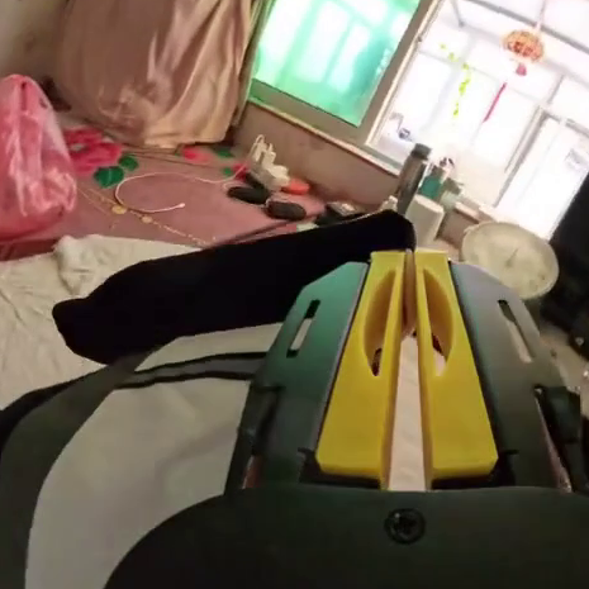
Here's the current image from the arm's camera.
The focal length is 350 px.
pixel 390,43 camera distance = 1.24 m.
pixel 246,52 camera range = 1.42 m.
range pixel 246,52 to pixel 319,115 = 0.47 m.
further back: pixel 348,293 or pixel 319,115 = Pixel 319,115.
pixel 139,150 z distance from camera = 1.30 m.
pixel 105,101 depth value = 1.29 m.
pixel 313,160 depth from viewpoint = 1.41 m.
